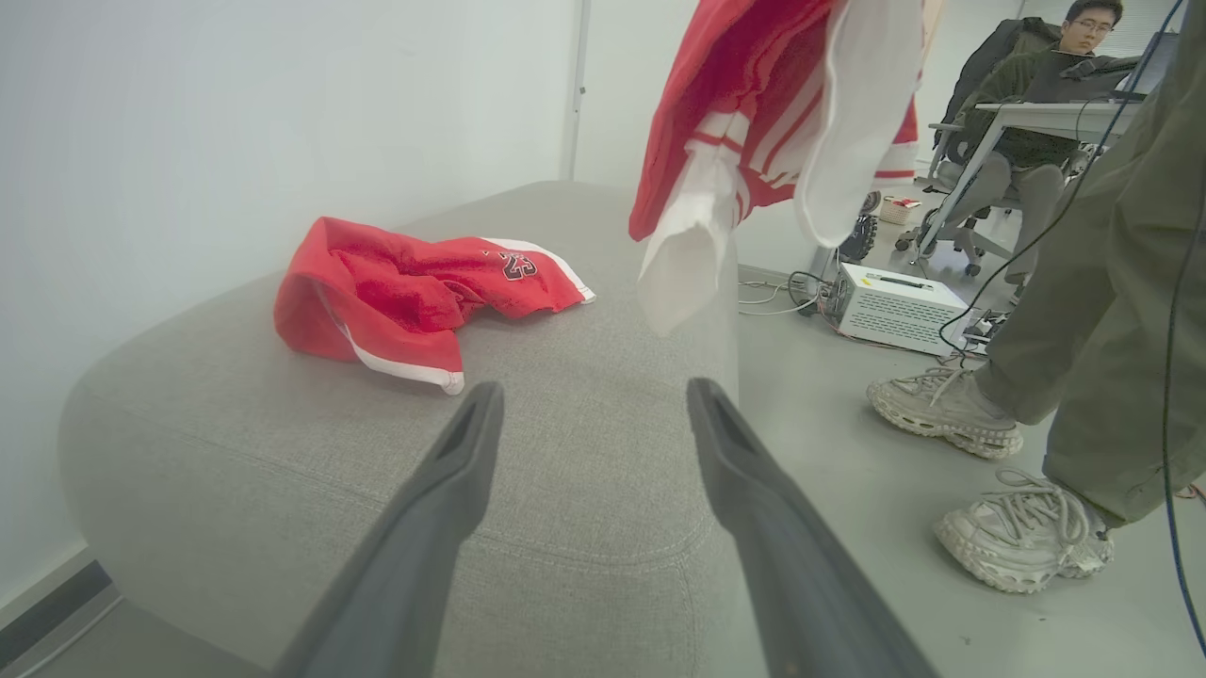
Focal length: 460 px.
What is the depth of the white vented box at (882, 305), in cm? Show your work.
Real size ~ 28.1 cm
Edges: (839, 296), (947, 320)
Size in pixels = sqrt((947 - 839)**2 + (320 - 296)**2) = 111 px
Distance from the camera = focal length * real size / size in pixels = 460 * 28.1 / 111 = 116.5 cm
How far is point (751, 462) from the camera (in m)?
0.076
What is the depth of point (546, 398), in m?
0.339
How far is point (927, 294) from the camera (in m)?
1.243
